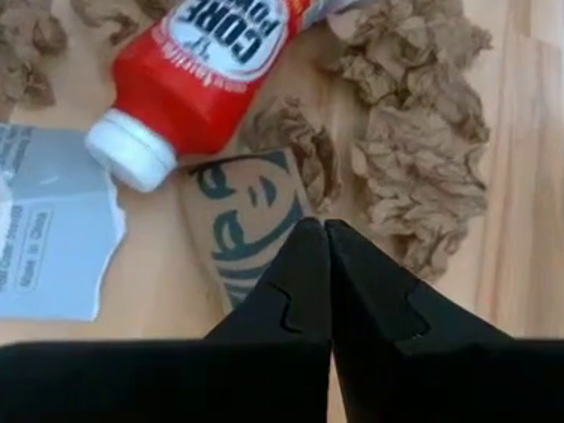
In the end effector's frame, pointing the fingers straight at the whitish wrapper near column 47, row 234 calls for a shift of 121 millimetres left and 56 millimetres down.
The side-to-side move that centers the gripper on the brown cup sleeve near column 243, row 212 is 30 millimetres left.
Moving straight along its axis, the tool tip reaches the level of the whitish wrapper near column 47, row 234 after 104 millimetres.
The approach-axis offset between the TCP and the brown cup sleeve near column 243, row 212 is 127 millimetres.
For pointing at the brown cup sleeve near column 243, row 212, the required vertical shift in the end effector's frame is down.
